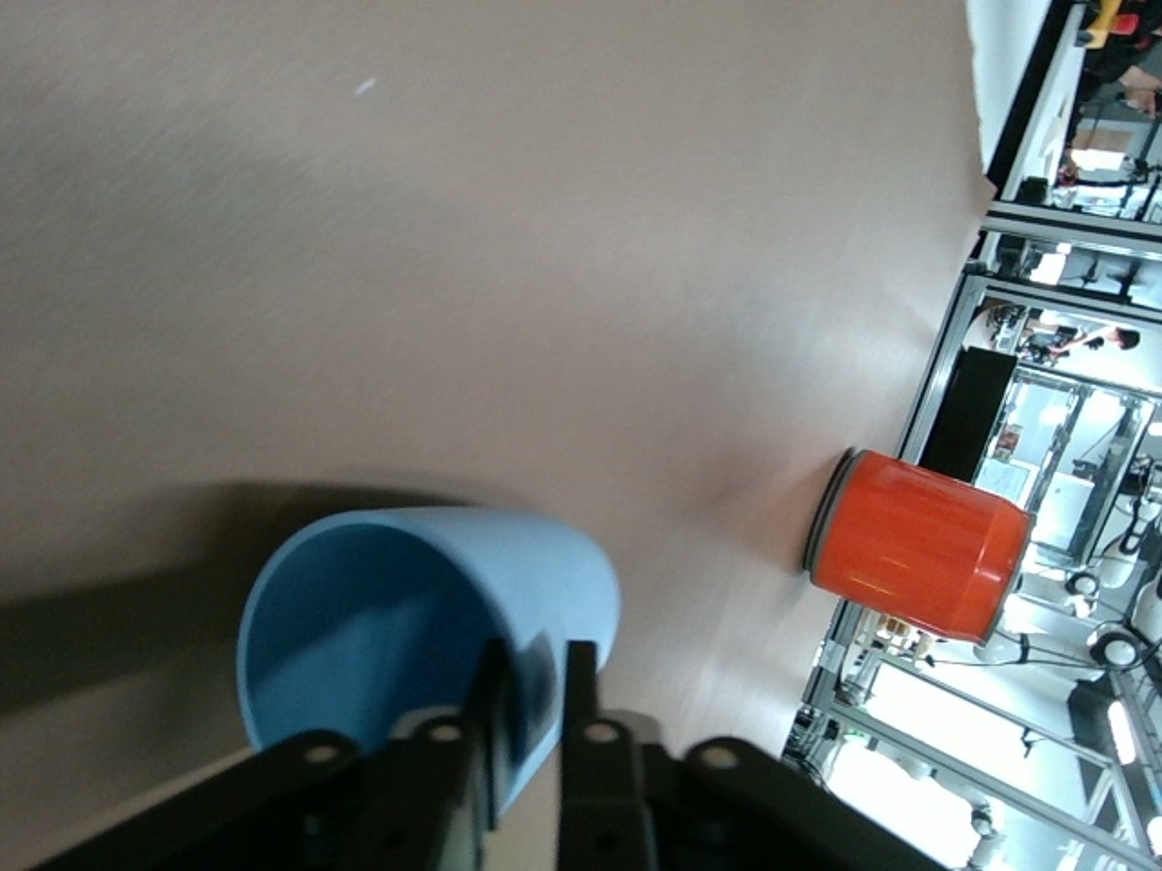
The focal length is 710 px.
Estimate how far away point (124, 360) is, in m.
0.134
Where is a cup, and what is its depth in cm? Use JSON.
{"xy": [418, 599], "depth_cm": 21.7}
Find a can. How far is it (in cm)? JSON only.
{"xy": [917, 545], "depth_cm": 73.3}
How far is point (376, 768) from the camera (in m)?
0.115
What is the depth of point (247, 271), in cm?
14.9
